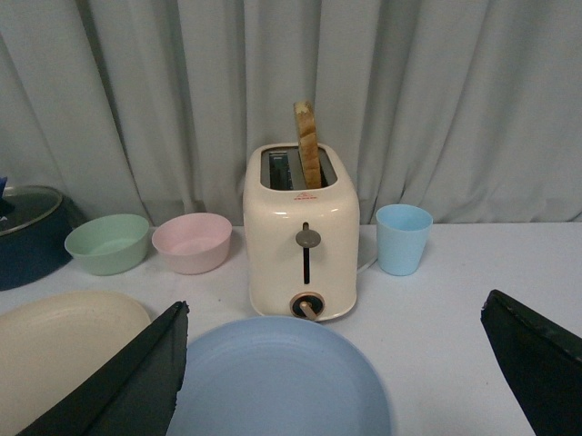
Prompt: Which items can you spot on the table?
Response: toaster, bread, two plates, green bowl, pink bowl, blue cup, dark pot

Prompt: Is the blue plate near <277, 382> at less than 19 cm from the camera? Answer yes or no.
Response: No.

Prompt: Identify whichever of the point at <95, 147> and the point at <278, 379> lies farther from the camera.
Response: The point at <95, 147>.

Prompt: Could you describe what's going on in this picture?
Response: A cream toaster with a piece of bread sticking out of its slot stands on a white table in front of a pale grey curtain. Plates, small pastel cups or bowls and a dark lidded pot are set out around it. Two black gripper fingers reach in from the left and right sides.

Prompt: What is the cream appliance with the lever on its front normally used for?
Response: It is used for toasting slices of bread.

